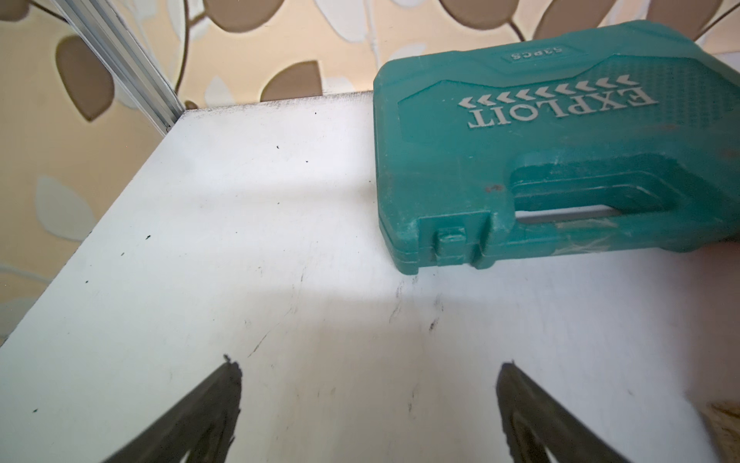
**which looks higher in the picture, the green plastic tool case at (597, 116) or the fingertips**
The green plastic tool case at (597, 116).

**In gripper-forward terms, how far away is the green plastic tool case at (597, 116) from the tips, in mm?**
113 mm.

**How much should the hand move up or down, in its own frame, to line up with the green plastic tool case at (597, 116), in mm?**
75 mm up.

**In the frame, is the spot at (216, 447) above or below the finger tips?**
Below.

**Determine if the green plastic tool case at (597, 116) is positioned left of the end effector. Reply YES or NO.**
NO.

